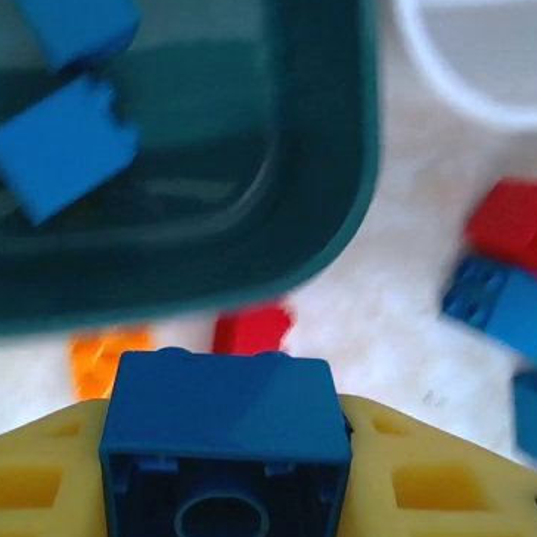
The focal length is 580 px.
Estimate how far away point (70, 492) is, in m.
0.064
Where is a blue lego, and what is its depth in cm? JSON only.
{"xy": [224, 450], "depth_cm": 6.9}
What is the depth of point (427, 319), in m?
0.265
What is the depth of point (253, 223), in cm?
22.5
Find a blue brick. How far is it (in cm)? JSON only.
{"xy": [500, 300], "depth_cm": 23.6}
